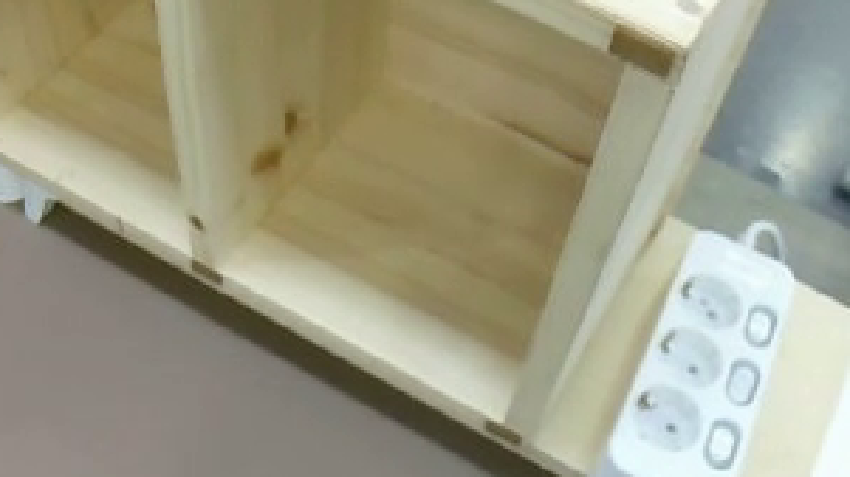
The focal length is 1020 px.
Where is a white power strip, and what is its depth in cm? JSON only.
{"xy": [667, 472], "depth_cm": 51.0}
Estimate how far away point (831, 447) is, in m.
0.58
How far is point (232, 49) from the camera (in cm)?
45.4
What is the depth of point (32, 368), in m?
0.59
